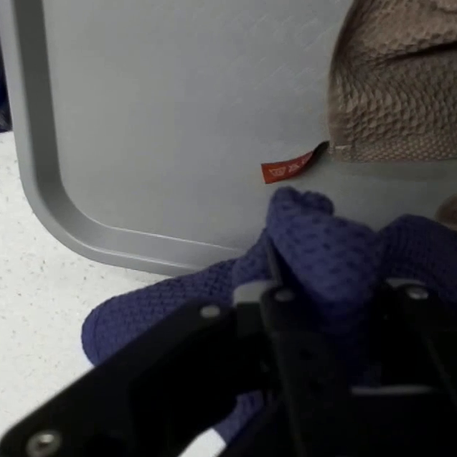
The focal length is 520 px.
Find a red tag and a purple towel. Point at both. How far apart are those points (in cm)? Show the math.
Red tag: pixel (288, 168), depth ≈ 29.7 cm
Purple towel: pixel (324, 250), depth ≈ 13.9 cm
Difference in the image plane ≈ 3.8 cm
Depth difference = 29.7 - 13.9 = 15.8 cm
Total distance = √(difference in the image plane² + depth difference²) = √(3.8² + 15.8²) = 16.3 cm
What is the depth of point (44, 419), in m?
0.088
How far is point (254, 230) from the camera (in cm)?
33.1
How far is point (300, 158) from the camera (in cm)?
29.8
